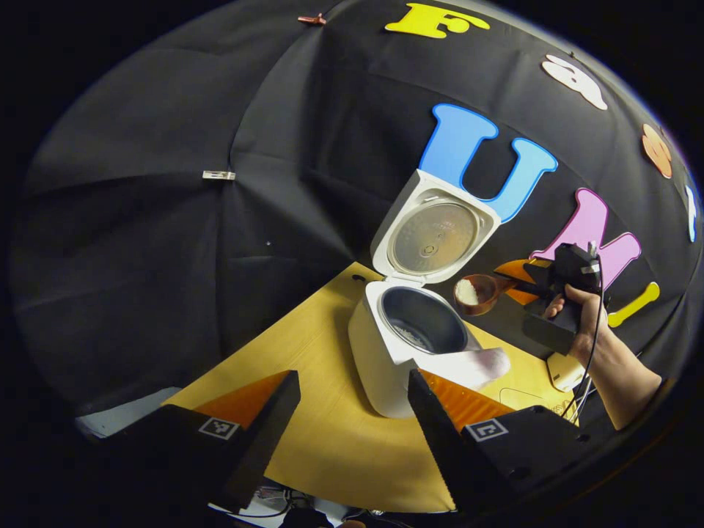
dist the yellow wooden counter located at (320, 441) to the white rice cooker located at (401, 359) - 20 centimeters.
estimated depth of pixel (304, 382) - 36 centimeters.
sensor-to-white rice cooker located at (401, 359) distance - 31 centimeters.
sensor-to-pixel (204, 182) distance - 48 centimeters.
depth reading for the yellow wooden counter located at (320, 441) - 26 centimeters.
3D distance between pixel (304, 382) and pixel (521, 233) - 64 centimeters.
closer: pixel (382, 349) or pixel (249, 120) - Pixel (382, 349).
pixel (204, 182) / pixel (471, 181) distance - 67 centimeters.
